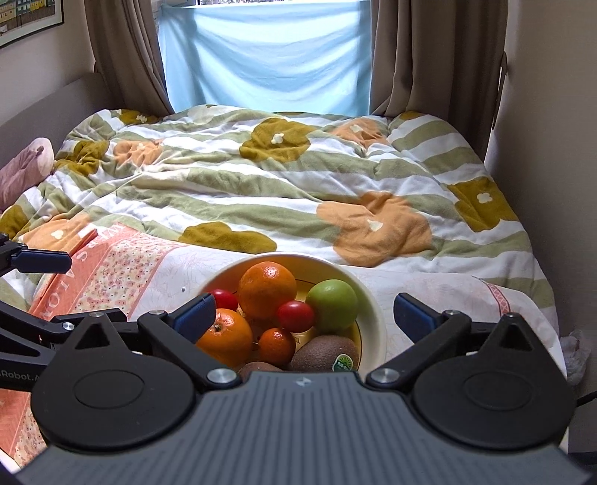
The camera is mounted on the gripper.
**Question:** What distance is there between the green apple @ [332, 300] and the striped flowered quilt @ [399, 194] (metres)? Return JSON.
**Answer:** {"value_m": 0.550}

**Question:** Which of the red tomato @ [295, 315] or the striped flowered quilt @ [399, 194] is the shorter distance from the camera? Return JSON.
**Answer:** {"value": "red tomato"}

**Question:** Tell me if the green apple @ [332, 300] would slide into a 0.03m opening without touching the sides. Return JSON.
**Answer:** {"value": false}

**Question:** Can you estimate how wide the red tomato @ [295, 315] actually is (metres)? Return JSON.
**Answer:** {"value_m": 0.033}

